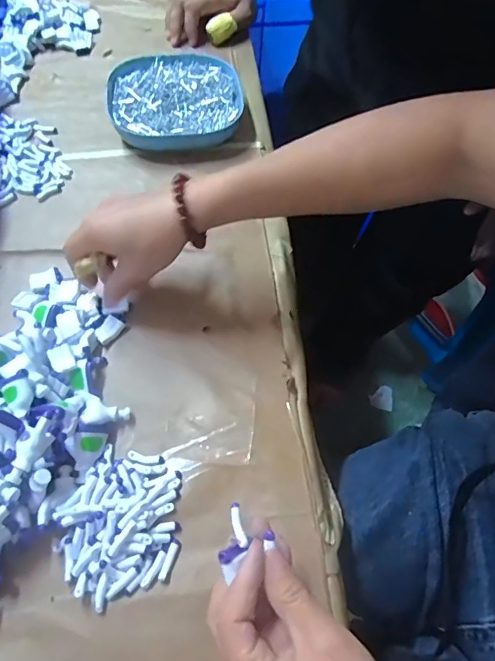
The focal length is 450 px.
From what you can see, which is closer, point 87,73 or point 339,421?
point 87,73

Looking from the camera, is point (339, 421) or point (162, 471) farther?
point (339, 421)

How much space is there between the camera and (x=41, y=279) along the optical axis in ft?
1.32

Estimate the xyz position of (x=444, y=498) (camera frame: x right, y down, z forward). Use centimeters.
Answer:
(16.5, 14.0, 37.7)

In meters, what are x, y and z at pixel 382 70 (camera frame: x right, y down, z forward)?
(0.167, -0.322, 0.559)

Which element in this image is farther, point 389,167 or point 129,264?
point 129,264

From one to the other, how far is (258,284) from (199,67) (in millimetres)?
309

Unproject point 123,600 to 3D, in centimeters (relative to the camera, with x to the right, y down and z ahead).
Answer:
(-7.7, 16.9, 28.2)

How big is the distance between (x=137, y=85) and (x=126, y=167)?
0.384 feet

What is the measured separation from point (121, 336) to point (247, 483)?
0.16 meters

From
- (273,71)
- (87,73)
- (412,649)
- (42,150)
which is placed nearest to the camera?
(412,649)

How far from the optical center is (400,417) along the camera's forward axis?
3.757 ft

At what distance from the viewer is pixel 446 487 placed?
382mm

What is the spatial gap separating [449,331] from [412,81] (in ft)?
2.21

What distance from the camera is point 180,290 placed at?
401 millimetres

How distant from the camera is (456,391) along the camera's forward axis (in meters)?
0.94

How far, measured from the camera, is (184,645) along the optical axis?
0.889ft

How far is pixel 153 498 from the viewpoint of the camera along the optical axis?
1.015 ft

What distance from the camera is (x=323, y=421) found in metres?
1.14

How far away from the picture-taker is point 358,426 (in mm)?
1148

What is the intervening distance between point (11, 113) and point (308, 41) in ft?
1.35

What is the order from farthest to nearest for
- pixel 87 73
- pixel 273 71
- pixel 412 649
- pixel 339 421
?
pixel 339 421, pixel 273 71, pixel 87 73, pixel 412 649

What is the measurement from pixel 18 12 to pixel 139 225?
0.51 m
